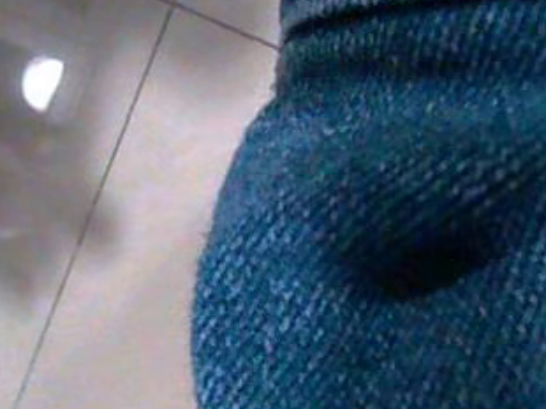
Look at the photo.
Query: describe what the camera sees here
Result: A close-up of blue denim-like fabric with a dark fold in it, in front of a pale, shiny tiled floor with a bright reflection on it.
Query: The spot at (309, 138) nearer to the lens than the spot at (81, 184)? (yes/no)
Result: Yes.
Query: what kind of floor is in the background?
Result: Pale, glossy tile
